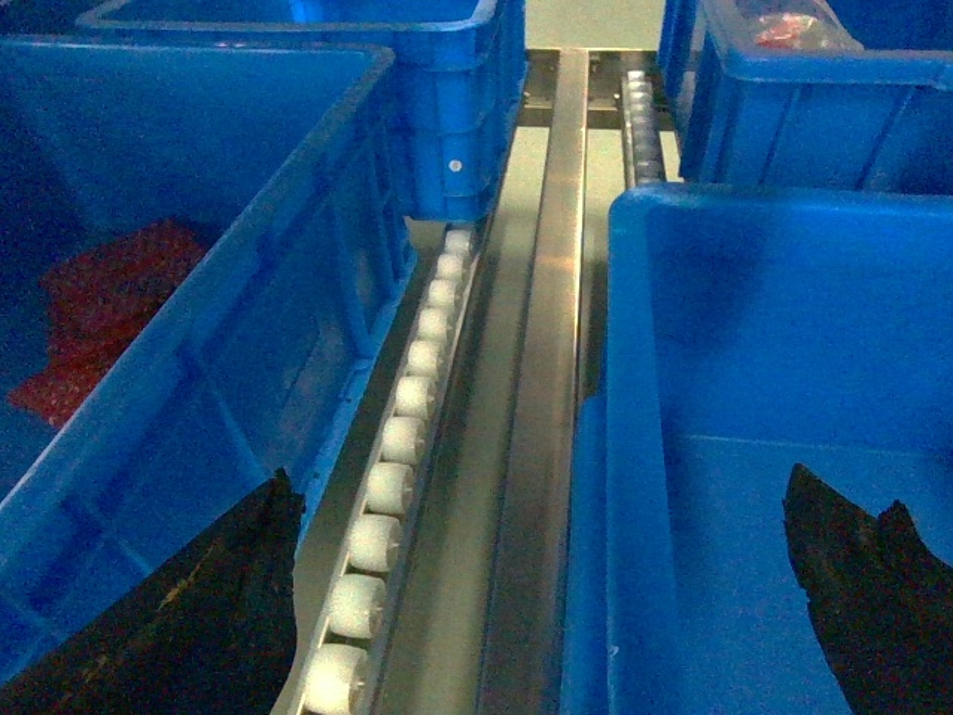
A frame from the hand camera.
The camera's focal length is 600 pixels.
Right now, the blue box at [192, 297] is 0.170m from the gripper tips.
